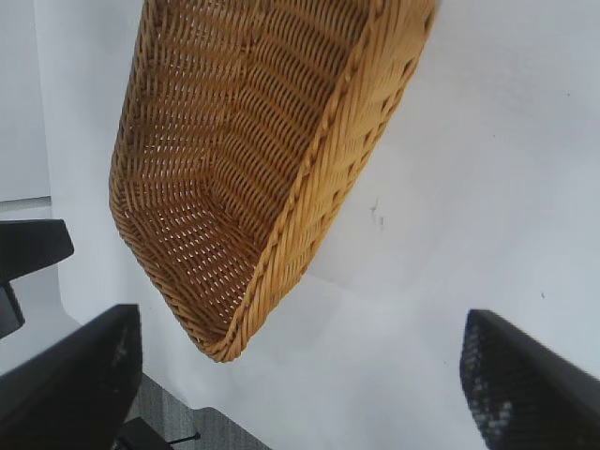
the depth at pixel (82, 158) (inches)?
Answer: 25.8 in
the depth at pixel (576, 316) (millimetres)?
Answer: 241 mm
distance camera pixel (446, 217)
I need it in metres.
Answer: 0.281 m
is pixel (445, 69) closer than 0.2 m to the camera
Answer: no
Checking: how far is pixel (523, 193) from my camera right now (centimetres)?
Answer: 25.1 cm
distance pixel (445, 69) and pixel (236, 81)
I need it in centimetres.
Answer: 16.5 cm
